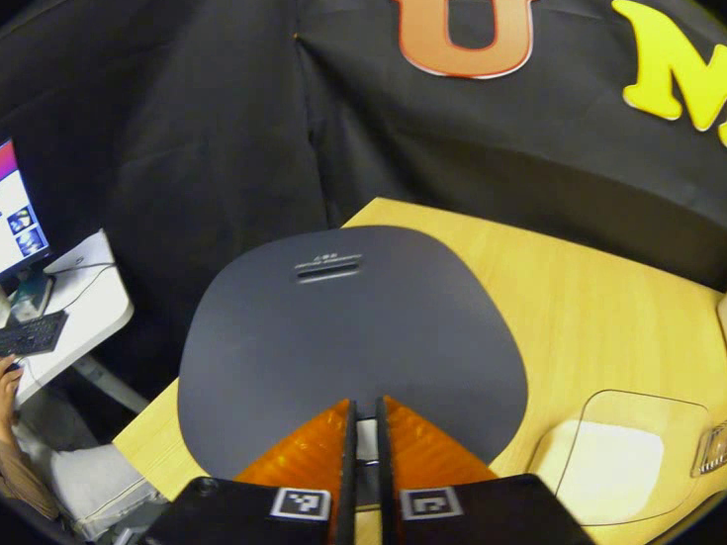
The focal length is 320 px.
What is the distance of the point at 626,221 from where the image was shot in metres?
0.416

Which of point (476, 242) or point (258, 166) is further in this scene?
point (258, 166)

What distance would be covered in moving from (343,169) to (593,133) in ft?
1.868

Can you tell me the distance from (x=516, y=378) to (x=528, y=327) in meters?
0.273

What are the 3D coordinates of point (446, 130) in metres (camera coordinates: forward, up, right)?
(0.520, 0.305, 0.155)

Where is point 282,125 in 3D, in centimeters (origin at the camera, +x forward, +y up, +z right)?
(68.3, 41.5, -20.4)

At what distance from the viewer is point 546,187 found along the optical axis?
482mm

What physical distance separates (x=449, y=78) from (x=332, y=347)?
21.84 inches

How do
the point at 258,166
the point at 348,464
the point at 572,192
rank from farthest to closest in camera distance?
the point at 258,166 → the point at 572,192 → the point at 348,464

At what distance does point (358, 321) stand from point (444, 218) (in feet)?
1.647

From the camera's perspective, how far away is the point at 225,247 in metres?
0.840

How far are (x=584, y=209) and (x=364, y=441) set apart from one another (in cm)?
57.6

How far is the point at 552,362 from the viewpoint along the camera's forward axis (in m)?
0.329

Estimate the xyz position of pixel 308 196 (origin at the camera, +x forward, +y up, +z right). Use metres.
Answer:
(0.827, 0.236, -0.152)

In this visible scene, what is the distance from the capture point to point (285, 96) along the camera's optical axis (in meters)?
0.637

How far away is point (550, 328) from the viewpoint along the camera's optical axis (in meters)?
0.371

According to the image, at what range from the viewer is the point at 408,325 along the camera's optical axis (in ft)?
0.588

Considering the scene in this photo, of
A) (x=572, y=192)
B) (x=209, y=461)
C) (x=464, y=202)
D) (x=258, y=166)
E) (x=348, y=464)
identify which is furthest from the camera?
(x=258, y=166)

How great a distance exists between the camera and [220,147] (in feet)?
2.193

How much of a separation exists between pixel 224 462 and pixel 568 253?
2.003 ft

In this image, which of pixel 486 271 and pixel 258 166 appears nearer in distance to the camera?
pixel 486 271

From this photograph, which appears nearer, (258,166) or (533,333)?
(533,333)

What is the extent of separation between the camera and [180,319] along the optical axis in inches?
36.51
